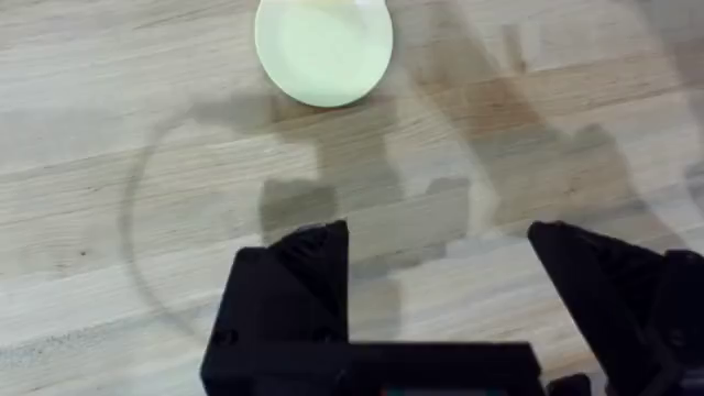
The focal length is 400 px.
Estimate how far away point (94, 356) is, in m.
0.348
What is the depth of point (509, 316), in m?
0.405
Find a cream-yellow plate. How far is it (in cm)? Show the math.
Location: (322, 50)
Endpoints: (256, 53), (391, 53)
Apparent size = 391 − 256 = 135 px
Physical size ≈ 11.2 cm
Distance from the camera = focal length × physical size ÷ apparent size = 400 × 11.2 ÷ 135 = 33.2 cm
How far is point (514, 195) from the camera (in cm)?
38.7
